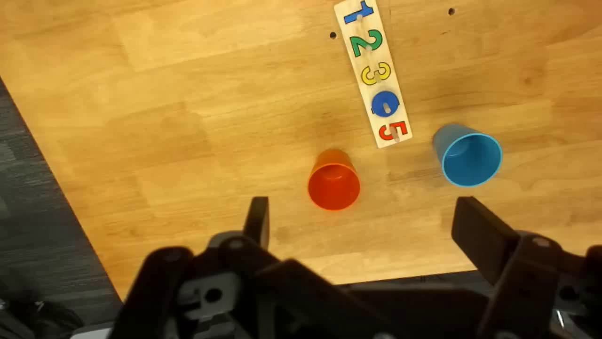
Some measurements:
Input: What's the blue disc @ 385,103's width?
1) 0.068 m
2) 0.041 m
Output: 2
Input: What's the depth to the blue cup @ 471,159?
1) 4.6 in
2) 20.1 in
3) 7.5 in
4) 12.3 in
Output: 2
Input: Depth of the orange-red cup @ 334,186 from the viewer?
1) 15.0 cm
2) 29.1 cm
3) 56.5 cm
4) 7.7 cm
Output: 3
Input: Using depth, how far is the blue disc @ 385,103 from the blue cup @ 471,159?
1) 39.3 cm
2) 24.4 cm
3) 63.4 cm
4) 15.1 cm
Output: 4
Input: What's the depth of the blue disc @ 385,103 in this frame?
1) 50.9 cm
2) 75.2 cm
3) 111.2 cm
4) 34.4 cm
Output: 1
